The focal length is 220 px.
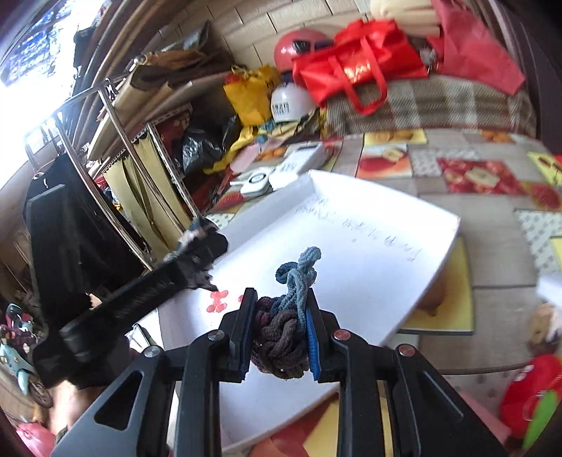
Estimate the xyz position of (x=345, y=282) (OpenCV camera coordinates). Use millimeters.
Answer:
(67, 45, 207)

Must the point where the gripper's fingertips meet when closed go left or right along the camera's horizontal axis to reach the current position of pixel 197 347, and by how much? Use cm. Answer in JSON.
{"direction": "left", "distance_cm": 3.1}

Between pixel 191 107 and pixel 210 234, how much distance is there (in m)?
1.118

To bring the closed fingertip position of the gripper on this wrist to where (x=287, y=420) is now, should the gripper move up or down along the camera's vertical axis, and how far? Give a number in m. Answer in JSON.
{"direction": "down", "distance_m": 0.078}

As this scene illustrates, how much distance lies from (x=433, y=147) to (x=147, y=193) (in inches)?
54.66

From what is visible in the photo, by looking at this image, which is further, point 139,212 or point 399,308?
point 139,212

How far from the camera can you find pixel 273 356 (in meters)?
0.090

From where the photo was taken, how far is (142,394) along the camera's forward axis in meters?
0.042

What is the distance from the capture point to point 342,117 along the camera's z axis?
0.576m

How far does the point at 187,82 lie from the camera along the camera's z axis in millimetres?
575

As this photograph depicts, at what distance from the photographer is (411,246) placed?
20.3cm

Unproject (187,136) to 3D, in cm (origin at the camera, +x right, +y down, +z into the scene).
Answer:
(-43.1, -47.9, 87.6)

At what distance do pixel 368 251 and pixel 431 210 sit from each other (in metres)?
0.083

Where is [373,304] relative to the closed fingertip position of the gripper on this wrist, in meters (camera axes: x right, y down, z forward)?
(0.085, 0.024, 0.047)

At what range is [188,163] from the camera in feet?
2.965

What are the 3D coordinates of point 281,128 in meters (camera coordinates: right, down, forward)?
(0.011, -0.412, 0.744)

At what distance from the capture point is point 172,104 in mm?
741

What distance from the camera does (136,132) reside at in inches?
31.55

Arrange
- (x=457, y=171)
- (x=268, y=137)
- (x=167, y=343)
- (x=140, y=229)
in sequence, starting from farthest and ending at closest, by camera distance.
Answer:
(x=140, y=229) → (x=268, y=137) → (x=457, y=171) → (x=167, y=343)

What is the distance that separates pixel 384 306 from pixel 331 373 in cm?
13.2

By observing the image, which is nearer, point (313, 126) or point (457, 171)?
point (457, 171)

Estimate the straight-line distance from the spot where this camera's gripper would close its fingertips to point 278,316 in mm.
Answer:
27

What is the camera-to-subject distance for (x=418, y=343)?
13.4 cm

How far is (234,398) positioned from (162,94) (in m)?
0.844

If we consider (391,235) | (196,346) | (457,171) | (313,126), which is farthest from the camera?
(313,126)

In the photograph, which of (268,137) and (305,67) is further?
(268,137)

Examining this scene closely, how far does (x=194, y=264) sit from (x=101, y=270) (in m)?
0.991
